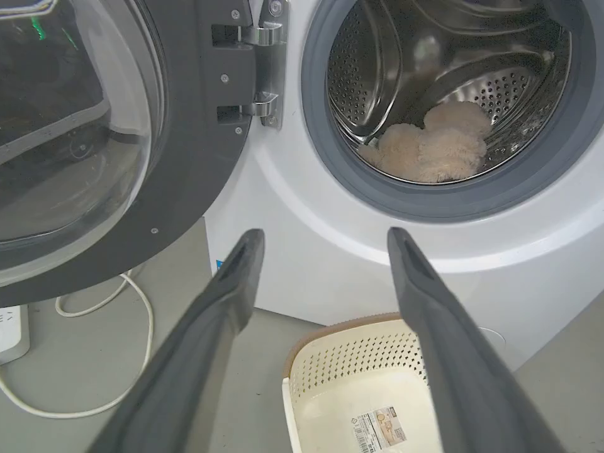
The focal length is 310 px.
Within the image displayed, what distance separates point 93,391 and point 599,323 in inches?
42.93

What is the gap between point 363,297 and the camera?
0.526 metres

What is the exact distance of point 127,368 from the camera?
55.5 centimetres

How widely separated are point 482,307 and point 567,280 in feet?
0.407

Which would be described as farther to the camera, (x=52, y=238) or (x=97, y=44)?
(x=52, y=238)

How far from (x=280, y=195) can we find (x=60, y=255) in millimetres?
252

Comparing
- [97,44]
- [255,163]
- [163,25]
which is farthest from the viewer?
[255,163]

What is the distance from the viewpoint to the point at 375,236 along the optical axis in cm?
46.2

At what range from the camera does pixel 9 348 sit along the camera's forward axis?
0.536 meters

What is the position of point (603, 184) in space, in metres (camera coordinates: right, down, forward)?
(0.357, -0.050, 0.321)

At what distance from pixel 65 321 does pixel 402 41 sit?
86.3cm

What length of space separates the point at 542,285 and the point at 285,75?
0.454 m

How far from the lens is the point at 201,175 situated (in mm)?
357

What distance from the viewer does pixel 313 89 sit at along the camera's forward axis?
356mm

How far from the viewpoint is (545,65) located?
1.863 ft

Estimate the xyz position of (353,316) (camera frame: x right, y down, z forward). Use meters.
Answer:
(0.093, 0.167, 0.564)

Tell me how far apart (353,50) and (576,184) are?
19.27 inches

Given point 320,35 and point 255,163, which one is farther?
point 255,163

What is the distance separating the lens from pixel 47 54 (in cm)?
22.1

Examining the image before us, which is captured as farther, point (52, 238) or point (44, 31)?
point (52, 238)

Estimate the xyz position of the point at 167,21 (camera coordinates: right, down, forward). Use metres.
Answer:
(-0.112, -0.170, 0.256)

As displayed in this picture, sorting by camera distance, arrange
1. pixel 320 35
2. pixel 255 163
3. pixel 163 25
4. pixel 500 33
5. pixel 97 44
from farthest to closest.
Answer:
pixel 500 33
pixel 255 163
pixel 320 35
pixel 163 25
pixel 97 44

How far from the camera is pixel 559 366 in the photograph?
59.5 cm
